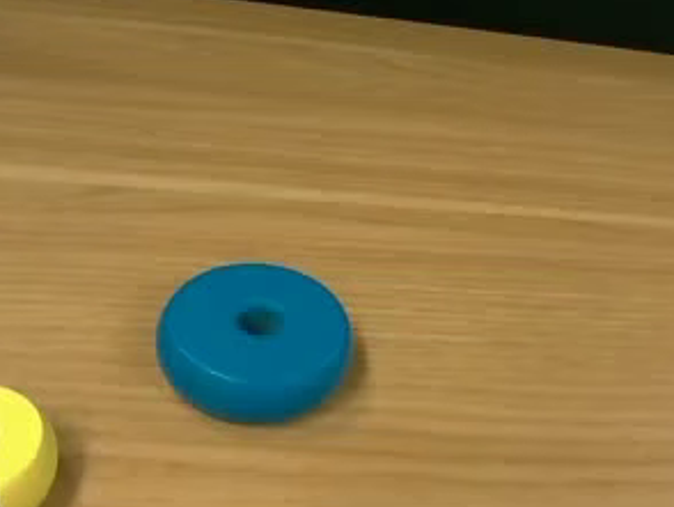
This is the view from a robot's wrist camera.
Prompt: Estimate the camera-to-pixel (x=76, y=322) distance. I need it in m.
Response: 0.335

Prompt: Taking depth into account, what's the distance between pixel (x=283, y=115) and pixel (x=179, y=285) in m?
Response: 0.152

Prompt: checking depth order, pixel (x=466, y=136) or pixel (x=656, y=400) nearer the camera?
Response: pixel (x=656, y=400)

